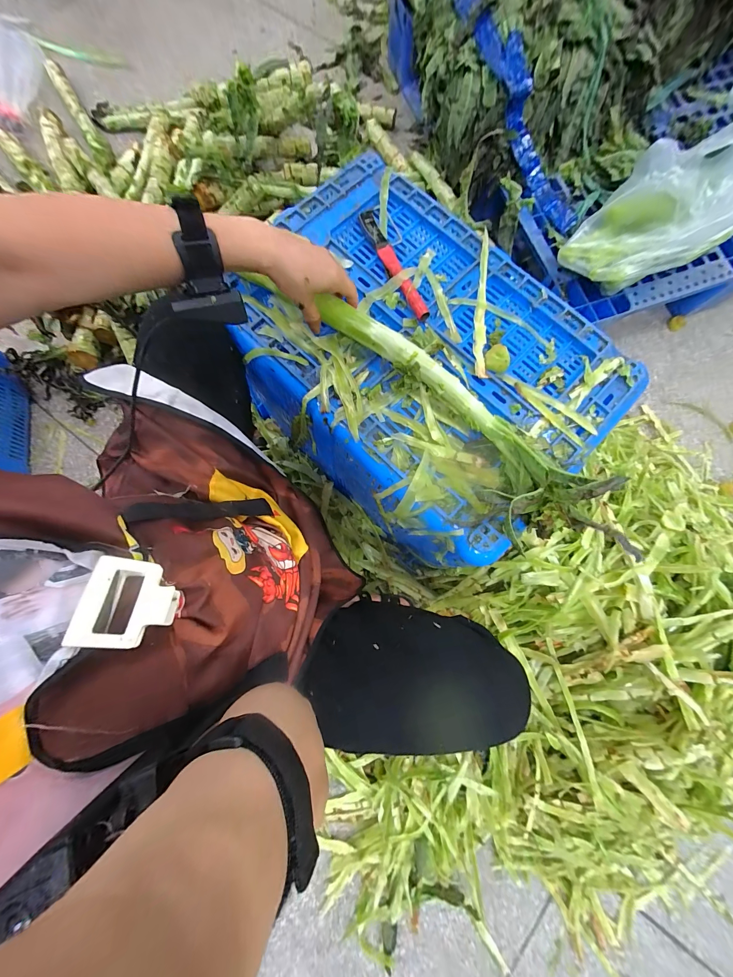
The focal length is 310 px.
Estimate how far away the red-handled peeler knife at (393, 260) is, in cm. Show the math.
Edges: (363, 212), (424, 321)
Physical size across the view ≈ 18.5 cm
Size in pixels = √((424 − 363)² + (321 − 212)²) = 125 px
Depth = focal length × physical size / size in pixels = 310 × 18.5 / 125 = 45.9 cm
